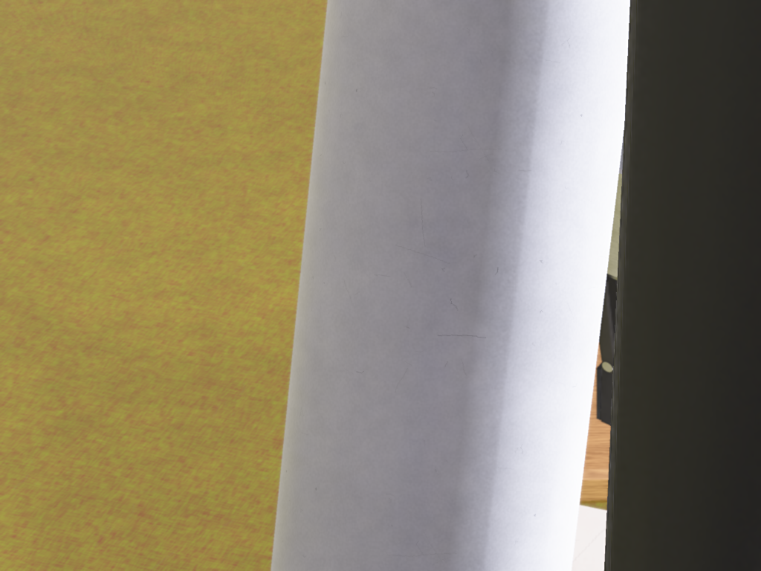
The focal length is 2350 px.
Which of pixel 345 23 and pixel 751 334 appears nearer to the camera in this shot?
pixel 751 334

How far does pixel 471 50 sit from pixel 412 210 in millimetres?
44

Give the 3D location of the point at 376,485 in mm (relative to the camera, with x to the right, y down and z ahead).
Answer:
(-1, 52, 617)

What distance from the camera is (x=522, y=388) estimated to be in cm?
61.4

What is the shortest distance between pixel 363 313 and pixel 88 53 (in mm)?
3409

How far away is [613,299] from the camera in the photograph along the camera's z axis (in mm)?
859

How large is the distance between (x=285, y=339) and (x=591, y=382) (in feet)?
7.802

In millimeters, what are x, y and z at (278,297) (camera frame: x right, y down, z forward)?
(-135, 16, 3119)

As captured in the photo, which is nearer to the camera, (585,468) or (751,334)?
(751,334)

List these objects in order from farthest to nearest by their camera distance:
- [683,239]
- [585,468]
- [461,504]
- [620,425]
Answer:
[585,468]
[461,504]
[620,425]
[683,239]

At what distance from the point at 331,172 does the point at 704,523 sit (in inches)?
10.18

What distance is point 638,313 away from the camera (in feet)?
1.234

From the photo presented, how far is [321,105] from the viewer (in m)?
0.631

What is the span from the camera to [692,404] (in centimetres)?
37.3

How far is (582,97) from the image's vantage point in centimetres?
60.8

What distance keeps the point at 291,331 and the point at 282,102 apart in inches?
32.63

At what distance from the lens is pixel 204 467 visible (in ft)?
8.873

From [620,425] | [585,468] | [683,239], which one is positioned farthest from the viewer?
[585,468]

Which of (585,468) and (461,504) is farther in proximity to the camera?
(585,468)

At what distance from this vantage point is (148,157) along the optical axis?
3550 mm

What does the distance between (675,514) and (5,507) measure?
228.4 centimetres

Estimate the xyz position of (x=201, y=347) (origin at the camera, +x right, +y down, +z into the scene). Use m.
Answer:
(-0.227, 0.079, 2.980)

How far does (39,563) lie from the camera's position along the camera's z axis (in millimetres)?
2508
